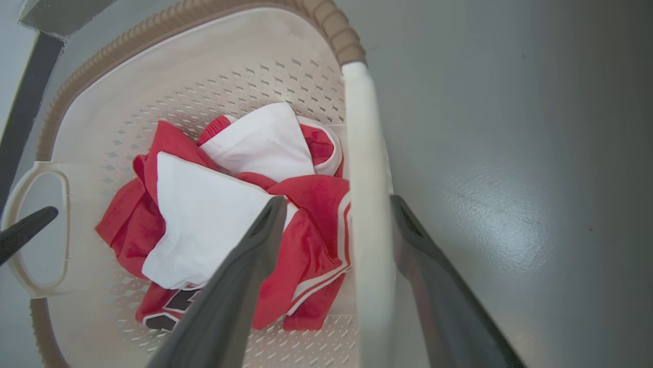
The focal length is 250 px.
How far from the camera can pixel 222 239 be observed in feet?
0.664

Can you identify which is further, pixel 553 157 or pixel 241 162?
pixel 241 162

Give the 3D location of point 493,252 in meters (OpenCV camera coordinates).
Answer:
(0.119, 0.052, 0.179)

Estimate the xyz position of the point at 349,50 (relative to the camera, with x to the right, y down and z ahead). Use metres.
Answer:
(0.007, -0.045, 0.087)

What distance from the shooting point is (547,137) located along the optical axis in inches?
6.67

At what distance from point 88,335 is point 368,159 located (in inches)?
10.80

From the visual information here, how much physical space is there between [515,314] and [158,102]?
1.052ft

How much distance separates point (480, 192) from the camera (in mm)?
185

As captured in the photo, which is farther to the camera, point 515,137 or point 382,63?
point 382,63

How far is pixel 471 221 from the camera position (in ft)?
0.610

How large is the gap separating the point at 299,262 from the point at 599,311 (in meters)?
0.200

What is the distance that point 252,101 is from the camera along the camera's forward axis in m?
0.208

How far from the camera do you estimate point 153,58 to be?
6.18 inches

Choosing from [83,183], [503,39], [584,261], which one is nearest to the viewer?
[584,261]

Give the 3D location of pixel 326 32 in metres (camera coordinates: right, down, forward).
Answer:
(-0.001, -0.055, 0.092)

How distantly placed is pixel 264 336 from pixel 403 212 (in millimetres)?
180

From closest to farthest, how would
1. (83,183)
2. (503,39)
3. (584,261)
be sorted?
(584,261), (503,39), (83,183)

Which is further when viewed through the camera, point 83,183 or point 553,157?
point 83,183

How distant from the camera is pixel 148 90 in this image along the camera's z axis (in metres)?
0.192

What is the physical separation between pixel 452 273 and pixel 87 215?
29.9 cm

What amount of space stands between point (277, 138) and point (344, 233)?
0.094 meters

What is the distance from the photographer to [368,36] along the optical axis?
232 mm

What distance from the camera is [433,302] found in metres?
0.065
